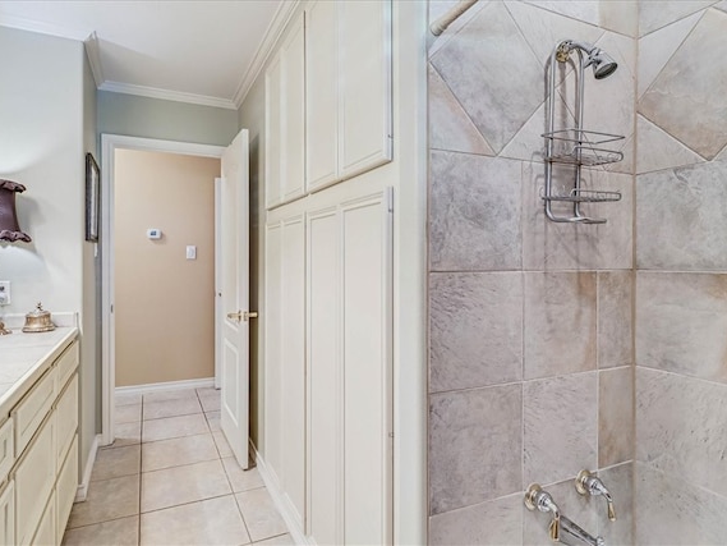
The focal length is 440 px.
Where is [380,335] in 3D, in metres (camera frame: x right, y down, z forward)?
(0.05, 0.18, 1.29)

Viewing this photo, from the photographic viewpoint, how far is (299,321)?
2.00 metres

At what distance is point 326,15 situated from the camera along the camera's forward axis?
5.50ft

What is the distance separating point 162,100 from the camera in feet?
10.7

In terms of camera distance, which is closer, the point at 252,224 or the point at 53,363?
the point at 53,363

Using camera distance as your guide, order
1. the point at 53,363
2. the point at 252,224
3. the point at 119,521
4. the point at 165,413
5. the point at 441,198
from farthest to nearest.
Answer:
the point at 165,413
the point at 252,224
the point at 119,521
the point at 53,363
the point at 441,198

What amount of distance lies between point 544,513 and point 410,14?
4.94ft

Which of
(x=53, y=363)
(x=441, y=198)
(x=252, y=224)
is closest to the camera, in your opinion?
(x=441, y=198)

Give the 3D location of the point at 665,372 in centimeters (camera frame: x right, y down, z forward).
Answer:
(98, 32, 144)

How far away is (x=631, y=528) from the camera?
5.00 feet

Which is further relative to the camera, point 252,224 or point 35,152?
point 252,224

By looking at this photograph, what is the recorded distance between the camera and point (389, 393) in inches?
49.6

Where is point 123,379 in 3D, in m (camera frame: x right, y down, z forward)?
(-2.26, 1.00, 4.15)

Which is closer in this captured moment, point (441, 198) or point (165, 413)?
point (441, 198)

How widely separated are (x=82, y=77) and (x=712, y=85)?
2.83 meters

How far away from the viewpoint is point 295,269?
2.04 metres

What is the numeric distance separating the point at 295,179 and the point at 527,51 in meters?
1.10

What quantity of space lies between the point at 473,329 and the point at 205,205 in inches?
150

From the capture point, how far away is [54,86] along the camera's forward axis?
2.34 meters

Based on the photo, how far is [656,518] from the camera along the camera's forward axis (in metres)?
1.47

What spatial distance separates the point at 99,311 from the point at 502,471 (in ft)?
9.37

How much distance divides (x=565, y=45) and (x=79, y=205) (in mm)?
2418

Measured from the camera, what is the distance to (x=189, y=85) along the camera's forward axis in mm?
3114
